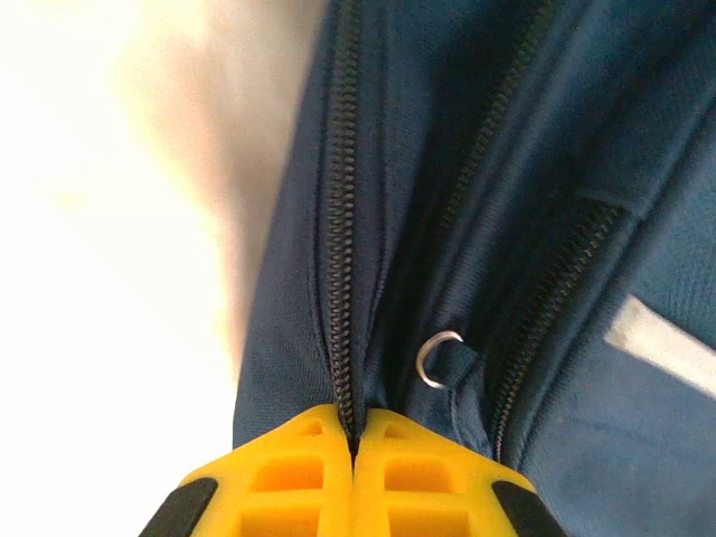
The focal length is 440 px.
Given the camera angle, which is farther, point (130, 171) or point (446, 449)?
point (130, 171)

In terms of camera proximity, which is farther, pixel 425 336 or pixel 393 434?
pixel 425 336

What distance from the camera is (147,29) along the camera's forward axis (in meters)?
0.12

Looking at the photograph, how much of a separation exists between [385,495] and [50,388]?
12.7 cm

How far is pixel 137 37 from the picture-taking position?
0.397ft

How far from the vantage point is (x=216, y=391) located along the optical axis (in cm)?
16.8

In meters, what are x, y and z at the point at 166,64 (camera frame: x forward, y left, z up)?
(0.126, 0.053, 0.060)

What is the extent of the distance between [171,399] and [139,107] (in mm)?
100

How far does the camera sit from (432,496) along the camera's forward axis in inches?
2.39

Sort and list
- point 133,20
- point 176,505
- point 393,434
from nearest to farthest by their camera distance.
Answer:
1. point 176,505
2. point 393,434
3. point 133,20

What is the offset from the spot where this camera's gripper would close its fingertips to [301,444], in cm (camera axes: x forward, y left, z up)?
(-2.0, 0.9, 0.5)

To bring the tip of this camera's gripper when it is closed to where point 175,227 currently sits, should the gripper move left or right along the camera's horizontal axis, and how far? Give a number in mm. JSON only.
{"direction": "left", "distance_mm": 57}

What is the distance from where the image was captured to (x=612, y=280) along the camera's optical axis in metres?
0.12

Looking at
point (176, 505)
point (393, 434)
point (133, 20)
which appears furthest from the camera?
point (133, 20)

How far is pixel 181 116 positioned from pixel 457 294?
0.10m

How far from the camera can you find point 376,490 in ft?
0.20

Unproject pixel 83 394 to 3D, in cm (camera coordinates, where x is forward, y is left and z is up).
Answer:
(14.4, 8.8, -4.0)

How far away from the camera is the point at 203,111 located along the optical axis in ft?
0.44

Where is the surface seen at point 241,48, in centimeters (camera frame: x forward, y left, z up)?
(13.3, 3.3, 6.8)

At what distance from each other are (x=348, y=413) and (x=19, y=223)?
106mm

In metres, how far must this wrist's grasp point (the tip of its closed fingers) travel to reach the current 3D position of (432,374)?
0.04

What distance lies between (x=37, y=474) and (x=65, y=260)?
0.248ft

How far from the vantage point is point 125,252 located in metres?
0.14

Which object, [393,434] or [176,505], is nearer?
[176,505]

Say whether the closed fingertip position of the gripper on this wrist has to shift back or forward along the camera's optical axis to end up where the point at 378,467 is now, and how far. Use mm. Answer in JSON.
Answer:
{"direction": "back", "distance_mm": 25}

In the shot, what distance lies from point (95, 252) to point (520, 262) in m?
0.12

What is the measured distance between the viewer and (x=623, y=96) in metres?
0.12
